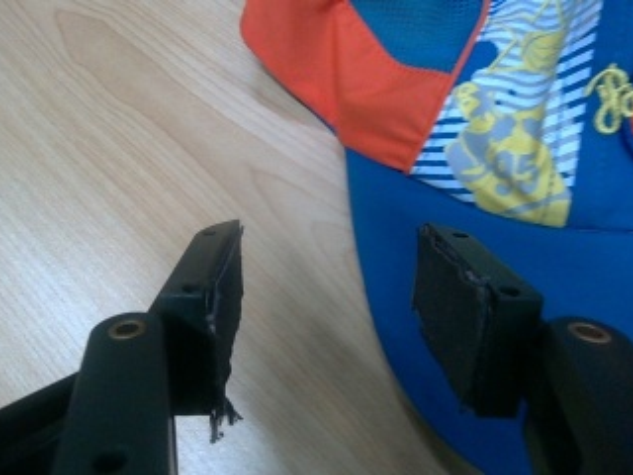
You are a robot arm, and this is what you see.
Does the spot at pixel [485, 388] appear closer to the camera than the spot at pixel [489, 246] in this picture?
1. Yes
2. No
1.
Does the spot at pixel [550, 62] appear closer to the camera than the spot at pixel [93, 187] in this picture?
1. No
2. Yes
2.
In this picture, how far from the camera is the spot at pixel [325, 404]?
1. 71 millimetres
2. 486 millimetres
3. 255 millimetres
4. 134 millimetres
4.
